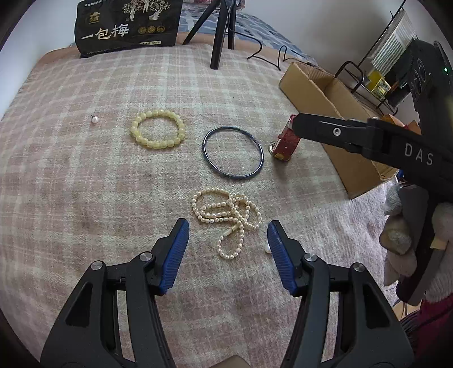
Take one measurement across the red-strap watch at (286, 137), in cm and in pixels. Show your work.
Actual size ≈ 2.2 cm
Edges: (280, 133), (297, 145)
Size in pixels = √((297 - 280)² + (145 - 133)²) = 21 px
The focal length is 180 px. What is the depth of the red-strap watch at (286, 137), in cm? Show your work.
Depth = focal length × actual size / size in pixels = 180 × 2.2 / 21 = 18.9 cm
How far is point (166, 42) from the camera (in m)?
0.274
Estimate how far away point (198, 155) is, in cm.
17.9
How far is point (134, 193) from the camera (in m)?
0.142
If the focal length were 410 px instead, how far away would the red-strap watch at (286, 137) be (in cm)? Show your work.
Depth = focal length × actual size / size in pixels = 410 × 2.2 / 21 = 43.0 cm
